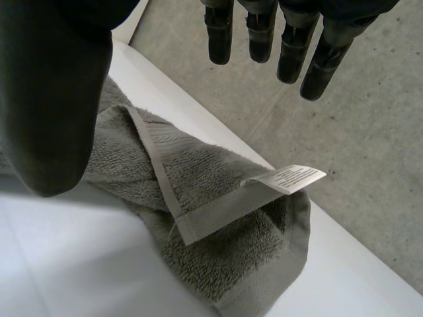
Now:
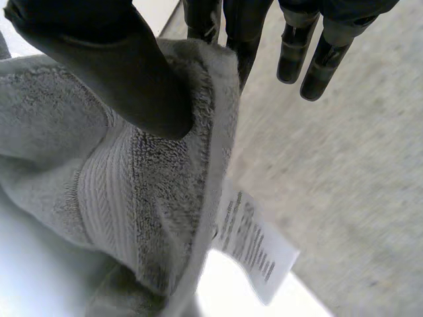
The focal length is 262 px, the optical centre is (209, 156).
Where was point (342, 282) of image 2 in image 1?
[402, 234]
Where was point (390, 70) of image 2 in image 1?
out of view
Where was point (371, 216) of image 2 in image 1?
out of view
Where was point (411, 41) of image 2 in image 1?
out of view
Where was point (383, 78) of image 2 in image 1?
out of view
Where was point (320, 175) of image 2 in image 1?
[376, 121]
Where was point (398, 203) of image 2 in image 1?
out of view
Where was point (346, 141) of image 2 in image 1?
[411, 80]
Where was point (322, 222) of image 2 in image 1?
[378, 172]
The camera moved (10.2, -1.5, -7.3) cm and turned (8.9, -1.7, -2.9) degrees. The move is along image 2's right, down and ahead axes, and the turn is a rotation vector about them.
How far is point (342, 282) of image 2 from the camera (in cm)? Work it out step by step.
Same point in image 1: (402, 234)
Lens distortion: small
Corrected for the turn = (402, 234) rotated by (-8.9, 1.7, 2.9) degrees = (422, 294)
Shift in x = 422 − 342 = 80 px
Pixels from centre = 422 − 209 = 213 px
Depth = (focal length × move right − pixels from centre × move ahead) ÷ shift = (262 × 10.2 − 213 × (-7.3)) ÷ 80 = (2672.4 − (-1554.9)) ÷ 80 = 4227.3 ÷ 80 = 52.8 cm
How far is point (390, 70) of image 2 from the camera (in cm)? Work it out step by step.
Same point in image 1: out of view, so can't triangulate
Depth by eye ≈ 53.8 cm
